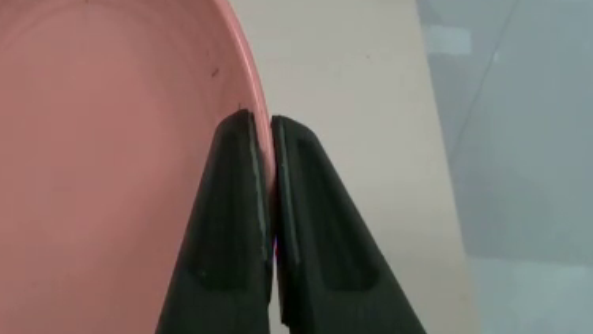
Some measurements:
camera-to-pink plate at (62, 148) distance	0.179 meters
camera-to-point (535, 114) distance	0.823 meters
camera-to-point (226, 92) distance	0.142 meters
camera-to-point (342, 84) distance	0.467 meters
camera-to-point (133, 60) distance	0.168 meters
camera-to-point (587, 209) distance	1.006 meters
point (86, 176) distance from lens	0.175 meters
